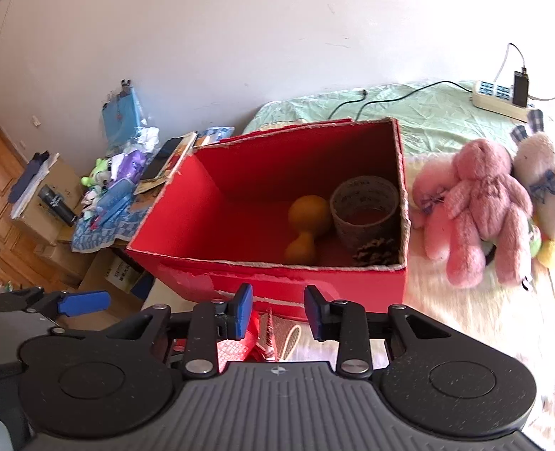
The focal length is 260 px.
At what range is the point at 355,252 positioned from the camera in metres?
0.30

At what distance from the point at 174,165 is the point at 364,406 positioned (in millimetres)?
675

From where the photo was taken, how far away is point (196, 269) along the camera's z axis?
0.23 m

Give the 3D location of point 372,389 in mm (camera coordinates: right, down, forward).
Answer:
(21, 36, 48)

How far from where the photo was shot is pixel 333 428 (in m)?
0.04

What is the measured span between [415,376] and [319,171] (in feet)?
1.05

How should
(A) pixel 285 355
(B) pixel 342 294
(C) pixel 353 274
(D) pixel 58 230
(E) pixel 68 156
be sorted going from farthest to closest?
(E) pixel 68 156 → (D) pixel 58 230 → (A) pixel 285 355 → (B) pixel 342 294 → (C) pixel 353 274

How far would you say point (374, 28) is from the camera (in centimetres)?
46.4

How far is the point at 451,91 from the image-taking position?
0.47 metres

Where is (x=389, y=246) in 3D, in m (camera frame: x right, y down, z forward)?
(0.116, 0.022, 0.257)

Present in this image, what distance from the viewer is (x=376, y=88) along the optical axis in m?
0.57

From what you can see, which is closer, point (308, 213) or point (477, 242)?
point (477, 242)

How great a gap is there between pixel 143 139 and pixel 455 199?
0.93 metres

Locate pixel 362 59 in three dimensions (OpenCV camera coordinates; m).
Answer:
(0.211, -0.411, 0.540)

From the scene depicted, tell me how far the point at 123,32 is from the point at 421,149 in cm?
91.8

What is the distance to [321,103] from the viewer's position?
60.7 centimetres

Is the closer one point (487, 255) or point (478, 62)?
point (487, 255)

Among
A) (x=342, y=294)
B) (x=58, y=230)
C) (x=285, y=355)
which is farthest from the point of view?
(x=58, y=230)

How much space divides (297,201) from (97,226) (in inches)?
26.14

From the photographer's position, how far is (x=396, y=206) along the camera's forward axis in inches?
10.52

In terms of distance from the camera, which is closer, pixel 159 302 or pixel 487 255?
pixel 487 255

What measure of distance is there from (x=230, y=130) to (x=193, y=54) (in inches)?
10.52

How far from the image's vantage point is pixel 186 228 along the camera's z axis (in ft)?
1.21
